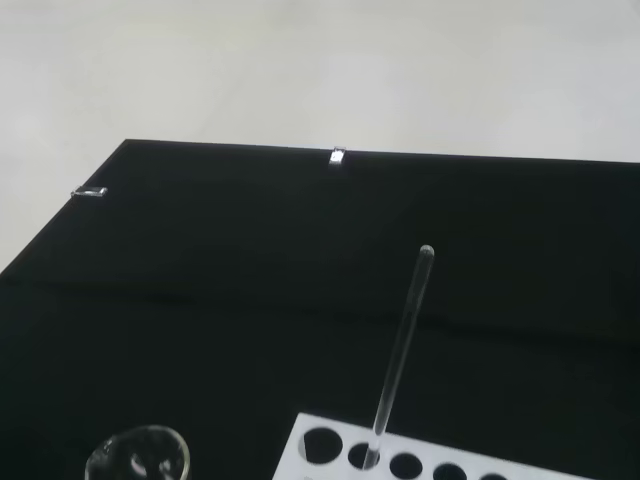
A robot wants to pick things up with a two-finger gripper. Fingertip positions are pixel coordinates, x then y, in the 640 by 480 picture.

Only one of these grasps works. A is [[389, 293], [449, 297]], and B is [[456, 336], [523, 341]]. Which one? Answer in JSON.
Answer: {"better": "A", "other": "misses"}

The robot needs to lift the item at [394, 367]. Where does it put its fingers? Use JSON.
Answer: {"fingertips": [[382, 295], [453, 307]]}

